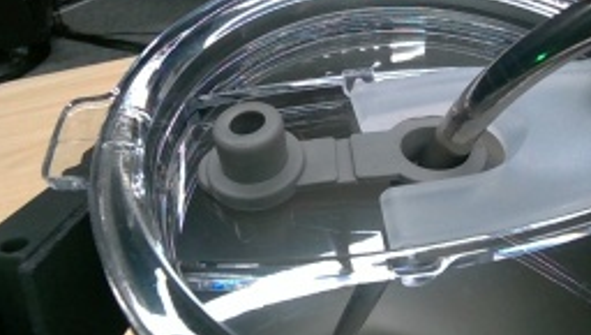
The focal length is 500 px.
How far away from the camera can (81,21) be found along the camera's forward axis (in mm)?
1816

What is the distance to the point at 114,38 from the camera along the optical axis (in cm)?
172.4

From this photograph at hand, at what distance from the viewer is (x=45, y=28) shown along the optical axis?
1652mm

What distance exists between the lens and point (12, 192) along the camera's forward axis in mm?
384

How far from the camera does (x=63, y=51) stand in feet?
5.547

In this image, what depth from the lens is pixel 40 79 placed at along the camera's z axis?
471 millimetres

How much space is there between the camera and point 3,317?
72 millimetres
